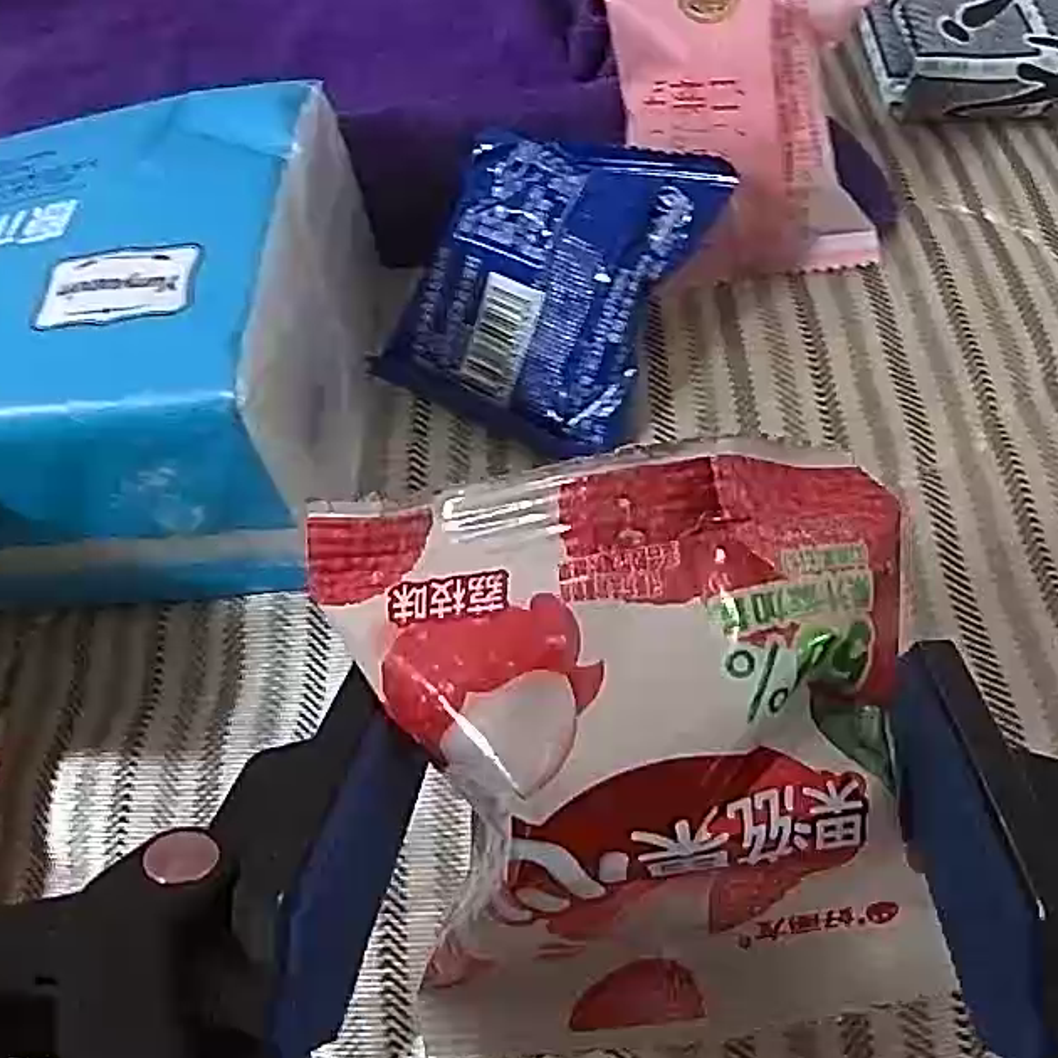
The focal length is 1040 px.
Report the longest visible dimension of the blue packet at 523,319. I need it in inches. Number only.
2.3
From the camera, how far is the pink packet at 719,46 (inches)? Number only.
7.3
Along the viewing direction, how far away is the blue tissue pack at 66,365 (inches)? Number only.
5.2
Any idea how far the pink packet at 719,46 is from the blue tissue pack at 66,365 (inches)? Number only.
5.0
